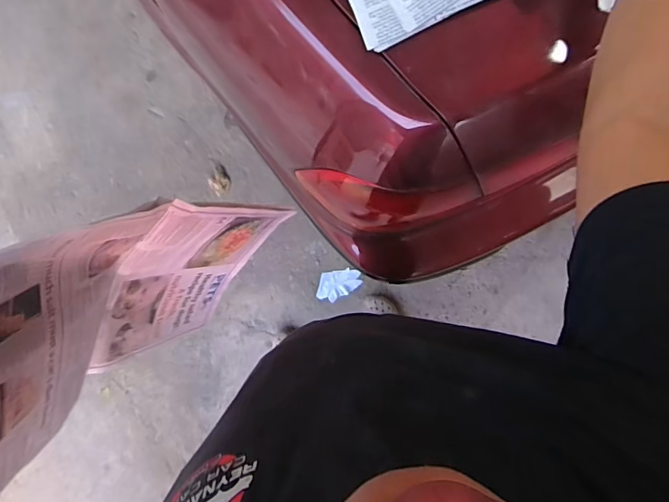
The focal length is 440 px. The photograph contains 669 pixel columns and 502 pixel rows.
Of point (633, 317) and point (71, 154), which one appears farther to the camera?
point (71, 154)

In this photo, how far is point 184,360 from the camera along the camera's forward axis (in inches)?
56.42

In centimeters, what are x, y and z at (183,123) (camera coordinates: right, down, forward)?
(-52.2, -43.9, 152.9)

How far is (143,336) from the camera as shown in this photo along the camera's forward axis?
71.0cm

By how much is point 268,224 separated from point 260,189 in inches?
30.55

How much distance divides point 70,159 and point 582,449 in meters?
1.733

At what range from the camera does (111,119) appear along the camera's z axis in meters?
1.567

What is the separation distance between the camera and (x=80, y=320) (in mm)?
508

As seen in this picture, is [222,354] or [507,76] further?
[222,354]

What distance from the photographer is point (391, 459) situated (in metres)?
0.241

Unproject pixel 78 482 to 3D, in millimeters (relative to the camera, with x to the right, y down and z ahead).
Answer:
(-834, 755, 1444)

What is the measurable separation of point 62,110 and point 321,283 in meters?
1.115

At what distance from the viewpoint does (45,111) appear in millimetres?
1572

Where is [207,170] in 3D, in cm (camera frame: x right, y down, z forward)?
(-43.0, -27.1, 150.1)

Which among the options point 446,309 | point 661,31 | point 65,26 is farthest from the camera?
point 65,26

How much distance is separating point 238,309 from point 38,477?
89.9 cm

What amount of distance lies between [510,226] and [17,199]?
64.64 inches

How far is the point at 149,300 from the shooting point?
0.684 m

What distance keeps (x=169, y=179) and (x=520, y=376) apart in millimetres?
1469

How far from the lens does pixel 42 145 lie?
1580 millimetres

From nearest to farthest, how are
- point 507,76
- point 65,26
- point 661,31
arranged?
point 661,31, point 507,76, point 65,26

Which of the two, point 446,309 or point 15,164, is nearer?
point 446,309

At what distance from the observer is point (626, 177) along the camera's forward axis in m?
0.284
